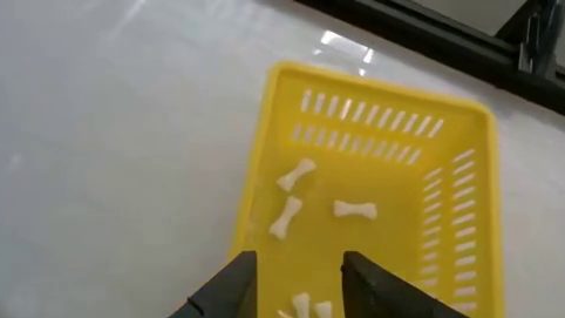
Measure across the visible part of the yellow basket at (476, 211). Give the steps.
Real span: about 11.7 cm
Edges: (232, 241), (501, 241)
Apparent span = 501 - 232 = 269 px
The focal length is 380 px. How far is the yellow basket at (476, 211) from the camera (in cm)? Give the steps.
Depth = focal length * real span / apparent span = 380 * 11.7 / 269 = 16.5 cm
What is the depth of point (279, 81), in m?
0.183
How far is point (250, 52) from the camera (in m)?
0.254
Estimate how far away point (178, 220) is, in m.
0.212
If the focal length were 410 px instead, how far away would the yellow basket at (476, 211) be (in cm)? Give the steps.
Depth = focal length * real span / apparent span = 410 * 11.7 / 269 = 17.8 cm
